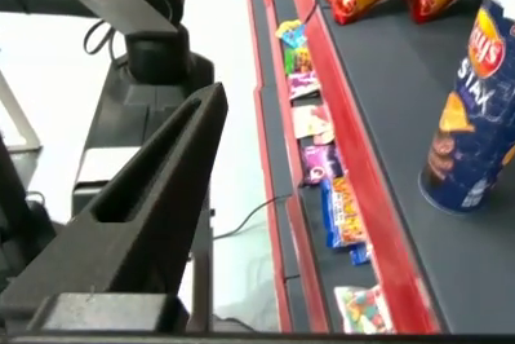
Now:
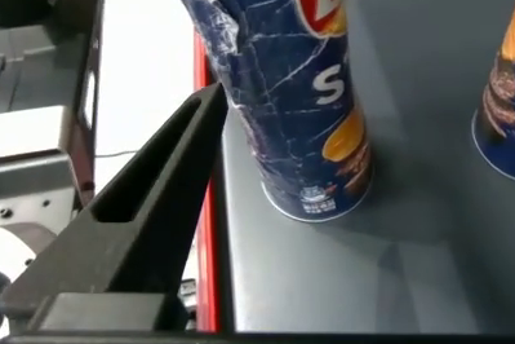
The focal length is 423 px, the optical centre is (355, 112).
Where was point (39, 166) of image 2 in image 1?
hidden
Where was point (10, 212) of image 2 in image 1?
hidden
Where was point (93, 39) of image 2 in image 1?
hidden
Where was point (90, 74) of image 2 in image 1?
hidden
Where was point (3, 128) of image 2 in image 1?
hidden
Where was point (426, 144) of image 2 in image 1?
[509, 181]
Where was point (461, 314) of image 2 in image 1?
out of view
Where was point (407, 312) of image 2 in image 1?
out of view
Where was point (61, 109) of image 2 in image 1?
hidden
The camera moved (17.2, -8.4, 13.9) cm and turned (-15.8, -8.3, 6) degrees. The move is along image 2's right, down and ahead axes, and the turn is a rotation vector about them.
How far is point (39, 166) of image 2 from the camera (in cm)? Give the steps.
In image 1: hidden, so can't triangulate
Depth by eye ≈ 39.0 cm
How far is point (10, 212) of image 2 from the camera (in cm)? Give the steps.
In image 1: hidden, so can't triangulate
Depth by eye ≈ 38.3 cm
